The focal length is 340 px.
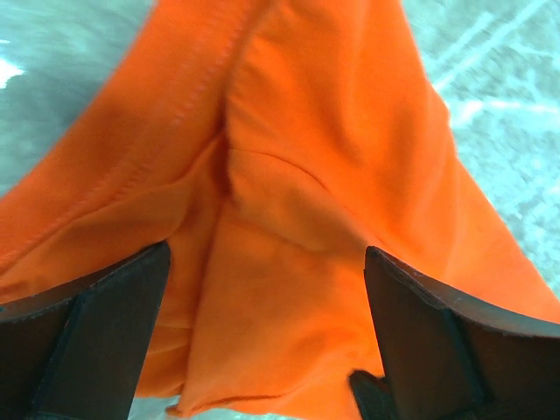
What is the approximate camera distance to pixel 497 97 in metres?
0.192

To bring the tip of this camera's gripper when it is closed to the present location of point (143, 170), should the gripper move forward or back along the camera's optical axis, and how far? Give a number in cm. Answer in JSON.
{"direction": "back", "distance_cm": 2.0}

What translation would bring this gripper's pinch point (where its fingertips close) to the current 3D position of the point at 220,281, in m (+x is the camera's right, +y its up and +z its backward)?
(-0.022, -0.015, -0.012)

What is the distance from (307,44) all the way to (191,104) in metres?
0.049

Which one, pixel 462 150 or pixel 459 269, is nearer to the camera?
pixel 462 150

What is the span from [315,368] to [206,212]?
0.125m

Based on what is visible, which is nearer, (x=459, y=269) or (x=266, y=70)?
(x=266, y=70)

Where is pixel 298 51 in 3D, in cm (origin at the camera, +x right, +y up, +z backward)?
(0.8, 6.0, -12.8)

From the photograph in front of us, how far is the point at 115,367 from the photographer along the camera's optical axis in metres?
0.103

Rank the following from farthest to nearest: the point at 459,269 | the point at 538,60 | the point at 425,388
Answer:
the point at 459,269 → the point at 538,60 → the point at 425,388

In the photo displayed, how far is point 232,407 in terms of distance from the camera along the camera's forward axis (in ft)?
0.656

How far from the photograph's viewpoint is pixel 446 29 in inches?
6.24

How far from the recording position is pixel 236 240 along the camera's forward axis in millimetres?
157

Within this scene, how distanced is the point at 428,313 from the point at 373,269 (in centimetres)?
5.0

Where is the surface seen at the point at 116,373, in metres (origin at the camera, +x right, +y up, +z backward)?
(-0.049, -0.049, -0.103)

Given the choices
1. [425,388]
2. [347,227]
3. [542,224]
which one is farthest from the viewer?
[542,224]

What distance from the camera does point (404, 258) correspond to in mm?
194

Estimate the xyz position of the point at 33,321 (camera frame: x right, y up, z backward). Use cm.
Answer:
(-5.0, -2.2, -6.9)

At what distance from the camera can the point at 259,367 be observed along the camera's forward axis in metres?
0.191

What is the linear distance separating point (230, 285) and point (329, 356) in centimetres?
8.6

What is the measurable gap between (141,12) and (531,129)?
23.3 cm

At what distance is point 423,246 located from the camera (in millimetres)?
195

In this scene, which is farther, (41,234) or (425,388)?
(41,234)

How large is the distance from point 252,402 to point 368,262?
123 mm

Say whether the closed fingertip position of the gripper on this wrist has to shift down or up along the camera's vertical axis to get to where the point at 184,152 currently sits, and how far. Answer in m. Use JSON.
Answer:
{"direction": "up", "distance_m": 0.041}

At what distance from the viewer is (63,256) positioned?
12.5cm

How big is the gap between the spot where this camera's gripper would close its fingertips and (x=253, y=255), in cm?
1.5
